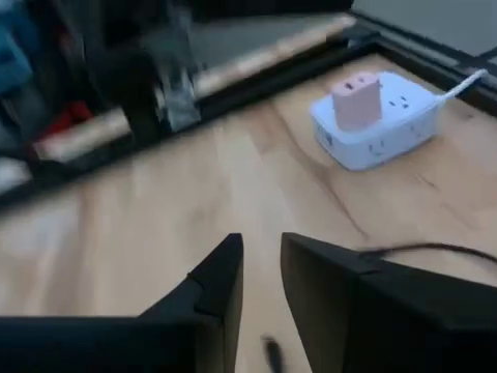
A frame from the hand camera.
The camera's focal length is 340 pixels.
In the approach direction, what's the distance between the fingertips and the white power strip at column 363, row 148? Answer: approx. 9.1 inches
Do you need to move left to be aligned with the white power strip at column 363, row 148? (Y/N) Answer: N
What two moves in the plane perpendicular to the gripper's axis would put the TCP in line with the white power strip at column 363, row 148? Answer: 4.9 inches right and 1.0 inches down
